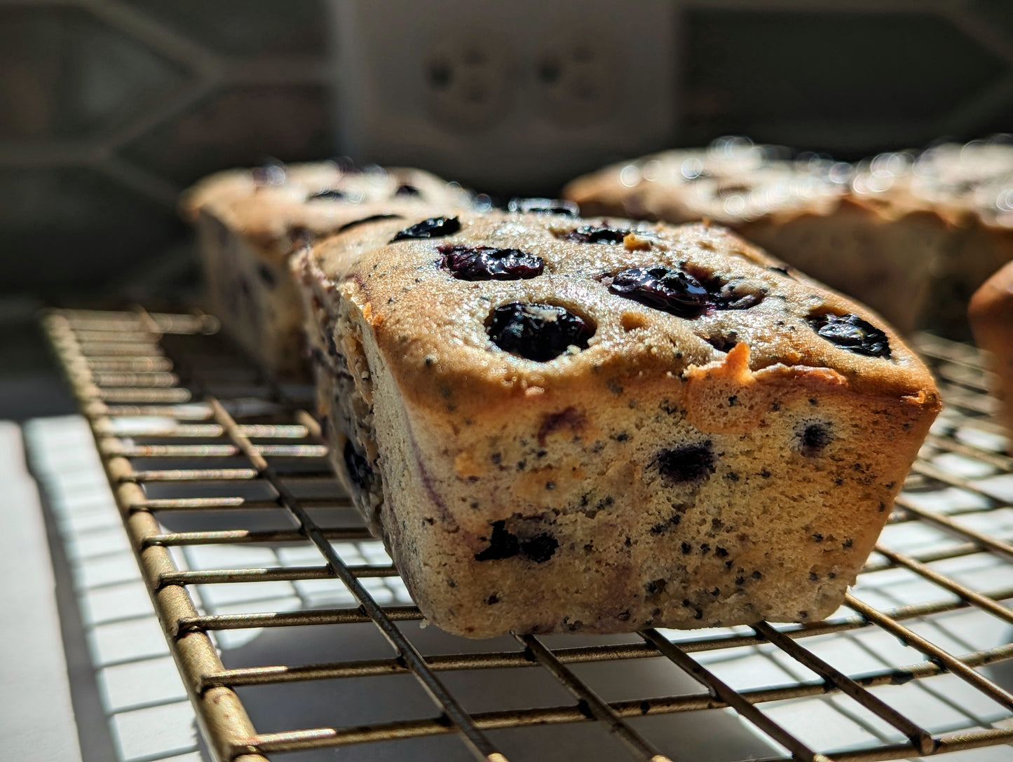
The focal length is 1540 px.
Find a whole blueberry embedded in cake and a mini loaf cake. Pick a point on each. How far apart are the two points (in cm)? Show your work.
Whole blueberry embedded in cake: at (538, 330), depth ≈ 18.3 cm
Mini loaf cake: at (606, 421), depth ≈ 18.2 cm
Difference in the image plane ≈ 1.3 cm
Depth difference = 18.3 - 18.2 = 0.1 cm
Straight-line distance = √(difference in the image plane² + depth difference²) = √(1.3² + 0.1²) = 1.3 cm
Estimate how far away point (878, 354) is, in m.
0.194
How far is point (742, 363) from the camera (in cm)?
18.4
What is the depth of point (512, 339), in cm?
18.2
